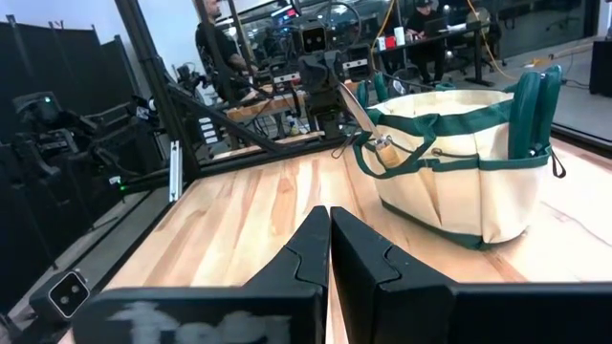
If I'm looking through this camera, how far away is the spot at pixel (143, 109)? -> About 875 millimeters
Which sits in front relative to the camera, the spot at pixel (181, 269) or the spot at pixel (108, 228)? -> The spot at pixel (181, 269)
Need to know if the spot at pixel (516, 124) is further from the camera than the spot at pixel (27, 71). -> No
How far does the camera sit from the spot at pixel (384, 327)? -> About 59 millimeters
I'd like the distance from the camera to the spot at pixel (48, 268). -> About 2209 millimeters
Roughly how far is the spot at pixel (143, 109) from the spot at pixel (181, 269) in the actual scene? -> About 613 millimeters
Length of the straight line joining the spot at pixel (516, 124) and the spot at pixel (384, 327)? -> About 284 millimeters
